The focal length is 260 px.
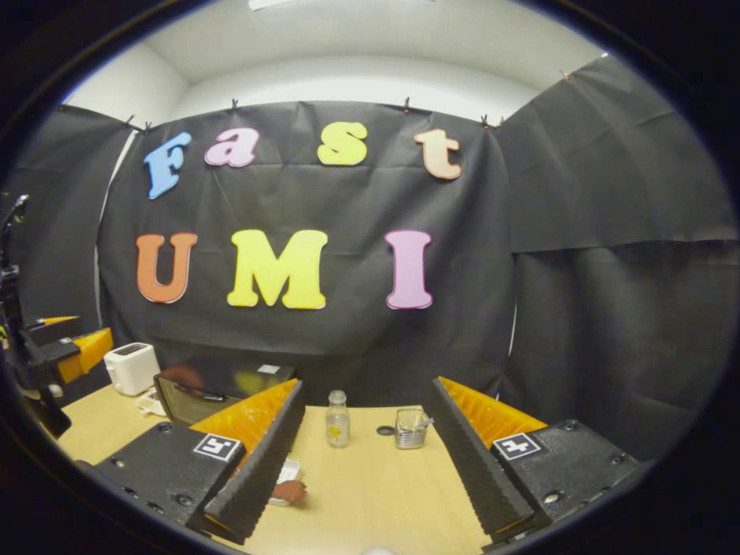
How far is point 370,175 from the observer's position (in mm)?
872

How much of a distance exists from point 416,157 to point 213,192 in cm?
79.9

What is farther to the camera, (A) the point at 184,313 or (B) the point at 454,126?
(B) the point at 454,126

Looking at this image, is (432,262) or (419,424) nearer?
(419,424)

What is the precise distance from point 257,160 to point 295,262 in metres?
0.496

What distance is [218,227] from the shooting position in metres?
0.797

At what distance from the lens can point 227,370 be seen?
1.832ft

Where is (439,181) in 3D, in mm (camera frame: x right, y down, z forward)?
(266, -419, 891)

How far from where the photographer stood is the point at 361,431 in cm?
59.1

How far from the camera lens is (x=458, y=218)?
0.865 m

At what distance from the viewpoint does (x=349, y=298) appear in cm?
84.3

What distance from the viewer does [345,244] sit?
854 millimetres

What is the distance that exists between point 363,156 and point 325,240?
395 mm

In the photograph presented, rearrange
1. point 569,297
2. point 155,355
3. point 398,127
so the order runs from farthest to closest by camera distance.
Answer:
1. point 398,127
2. point 155,355
3. point 569,297

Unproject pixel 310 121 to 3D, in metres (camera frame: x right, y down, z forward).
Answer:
(-0.238, -0.734, 0.844)

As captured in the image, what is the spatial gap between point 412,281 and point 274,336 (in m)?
0.519

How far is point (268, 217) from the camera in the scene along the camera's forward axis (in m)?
0.824

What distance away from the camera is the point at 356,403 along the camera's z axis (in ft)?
2.733

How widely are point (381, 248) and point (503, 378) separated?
2.459 ft

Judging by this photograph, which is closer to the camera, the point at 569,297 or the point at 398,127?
the point at 569,297

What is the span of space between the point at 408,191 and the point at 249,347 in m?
0.852

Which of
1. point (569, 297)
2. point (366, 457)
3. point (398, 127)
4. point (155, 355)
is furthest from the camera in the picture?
point (398, 127)

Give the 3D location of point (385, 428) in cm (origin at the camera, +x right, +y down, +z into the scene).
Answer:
(4.7, 48.4, 60.2)
